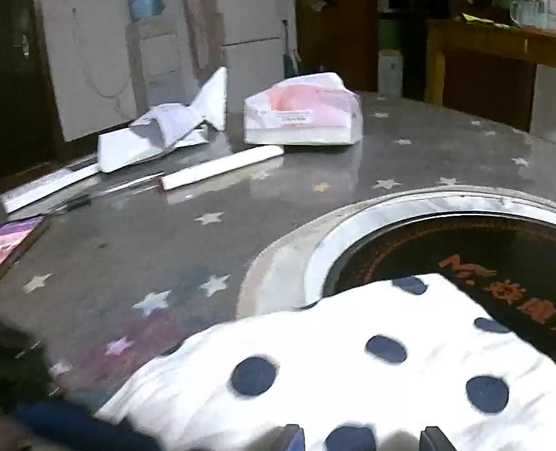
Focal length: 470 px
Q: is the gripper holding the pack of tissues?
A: no, it's further back on the table
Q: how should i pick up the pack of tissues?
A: grip its sides gently so it doesn't get crushed
Q: How far apart, point to point, are the tissue pack seen at 304,114 and the white tube seen at 220,168?
A: Roughly 10.5 centimetres.
Q: Between the tissue pack seen at 304,114 and the black round cooktop seen at 550,278, which is at greater depth?
A: The tissue pack.
Q: Hey, which is nearer the camera, the white tube seen at 220,168 or point 159,43?
A: The white tube seen at 220,168.
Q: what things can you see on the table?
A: spotted cloth, tissue pack, white stick, crumpled white paper or packaging, black cooktop, pen
